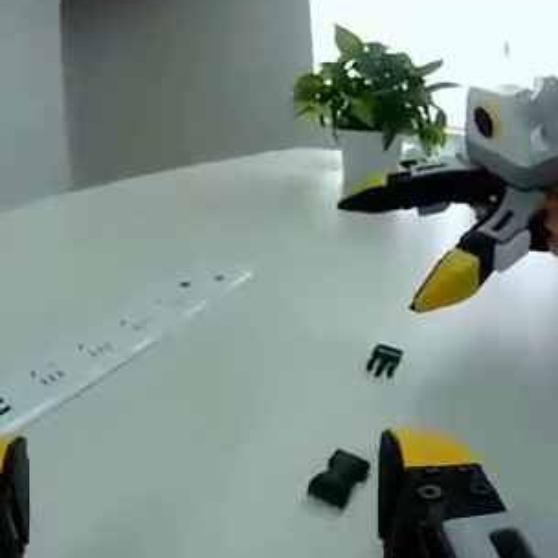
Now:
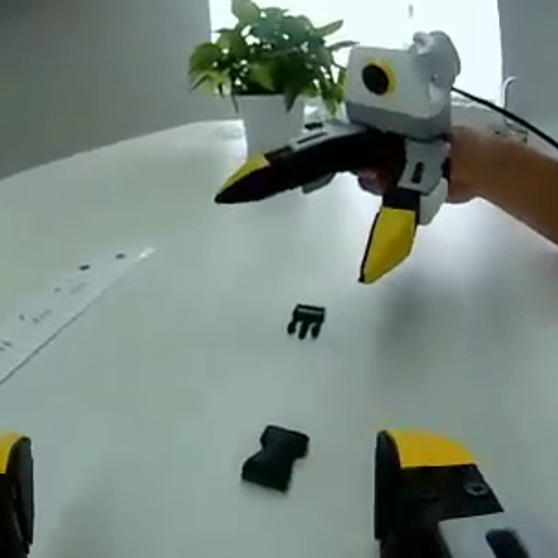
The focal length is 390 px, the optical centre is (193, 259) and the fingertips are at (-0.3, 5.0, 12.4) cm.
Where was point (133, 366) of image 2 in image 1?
[222, 382]
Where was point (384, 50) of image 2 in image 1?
[491, 93]
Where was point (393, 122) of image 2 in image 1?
[500, 166]
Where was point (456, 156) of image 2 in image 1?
[555, 209]
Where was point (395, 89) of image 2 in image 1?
[500, 134]
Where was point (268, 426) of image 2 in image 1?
[336, 450]
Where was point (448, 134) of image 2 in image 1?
[550, 185]
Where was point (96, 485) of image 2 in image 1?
[164, 493]
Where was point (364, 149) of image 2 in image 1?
[477, 187]
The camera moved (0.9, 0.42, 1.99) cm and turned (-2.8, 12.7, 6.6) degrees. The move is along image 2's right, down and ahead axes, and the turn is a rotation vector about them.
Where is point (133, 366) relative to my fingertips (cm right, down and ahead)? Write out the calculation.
Same point in image 1: (222, 382)
Lens distortion: too large to triangulate
Depth ≈ 21.2 cm
Right of the camera ≈ -3.4 cm
Down from the camera ≈ 6.0 cm
Offset = (right, down, depth) - fingertips = (-3.4, 6.0, 21.2) - (-0.3, 5.0, 12.4) = (-3.1, 1.0, 8.8) cm
Is that point where the fingertips would close? no
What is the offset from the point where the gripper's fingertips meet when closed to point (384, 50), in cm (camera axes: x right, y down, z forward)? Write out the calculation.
Same point in image 1: (491, 93)
Lens distortion: too large to triangulate
Depth ≈ 21.6 cm
Right of the camera ≈ 13.1 cm
Down from the camera ≈ -14.3 cm
Offset = (right, down, depth) - fingertips = (13.1, -14.3, 21.6) - (-0.3, 5.0, 12.4) = (13.4, -19.3, 9.2) cm
Is that point where the fingertips would close? no
